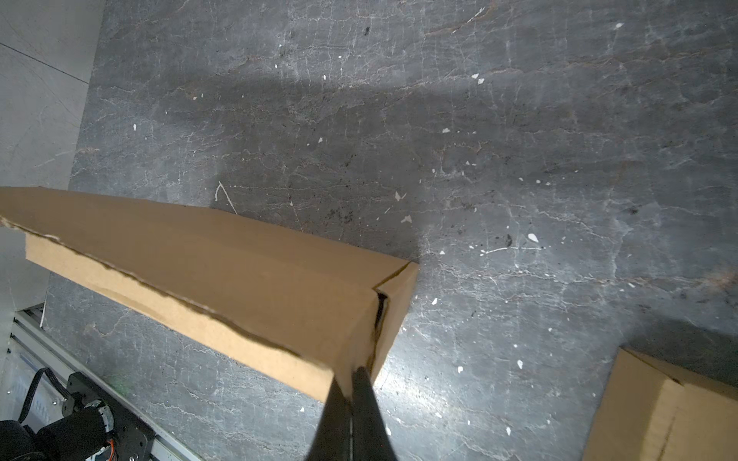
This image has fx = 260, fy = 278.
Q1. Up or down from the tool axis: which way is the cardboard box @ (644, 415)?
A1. Down.

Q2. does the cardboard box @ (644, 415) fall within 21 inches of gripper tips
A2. Yep.

